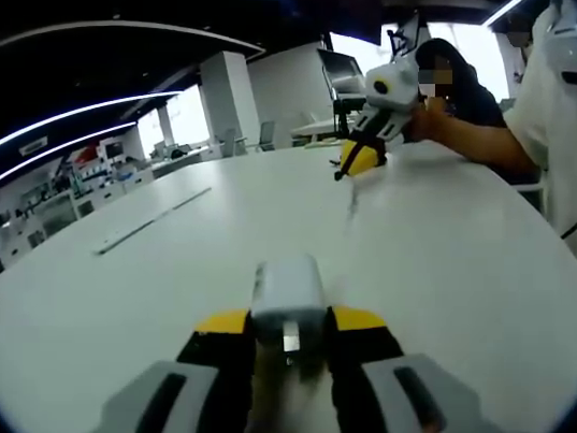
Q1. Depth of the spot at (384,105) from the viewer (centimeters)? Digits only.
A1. 28.7

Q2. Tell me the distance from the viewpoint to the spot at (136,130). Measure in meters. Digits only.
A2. 5.213

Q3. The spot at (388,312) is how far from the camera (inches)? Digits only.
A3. 4.6

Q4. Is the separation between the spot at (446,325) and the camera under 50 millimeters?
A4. nope

